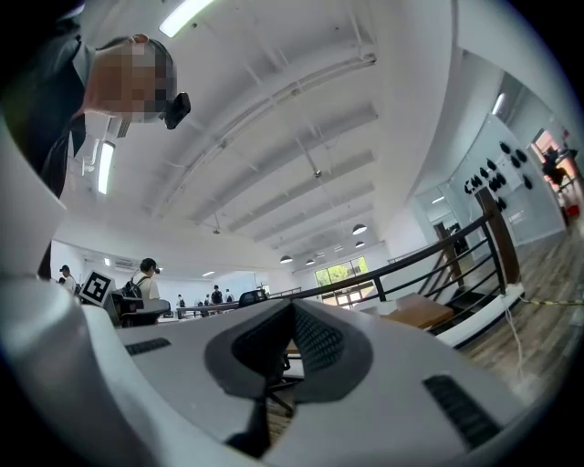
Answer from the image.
Q1. How far away from the viewer does the surface at (x=309, y=103) sit (metres)?
A1. ~1.91 m

Q2. Taking the surface at (x=300, y=296) as the reference, how far behind it is the surface at (x=201, y=140) in depth (metres)?
A2. ~0.43 m

Q3. Does the camera see the surface at (x=258, y=107) at a greater distance than the surface at (x=354, y=194)? Reply YES or NO.
A3. NO

Q4. please estimate depth for the surface at (x=184, y=139)
Measure in metres.
A4. ~1.73 m

Q5. Find the distance between the surface at (x=219, y=247) and the camera. Measure in metres.
A5. ~5.31 m

